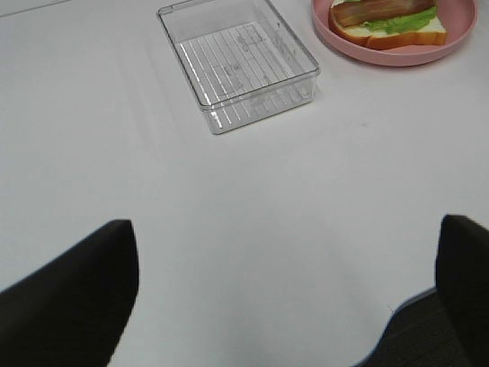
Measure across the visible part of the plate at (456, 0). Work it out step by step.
Physical span: about 20.3 cm
Opposite edges: (312, 13), (476, 13)
Span in the image = 476 - 312 = 164 px
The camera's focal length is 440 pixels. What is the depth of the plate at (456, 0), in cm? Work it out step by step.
Distance = focal length * physical span / span in the image = 440 * 20.3 / 164 = 54.5 cm
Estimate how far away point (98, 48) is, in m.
0.575
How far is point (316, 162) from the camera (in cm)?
44.4
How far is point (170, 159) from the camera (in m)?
0.452
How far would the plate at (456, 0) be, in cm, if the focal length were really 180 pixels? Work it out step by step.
Distance = focal length * physical span / span in the image = 180 * 20.3 / 164 = 22.3 cm
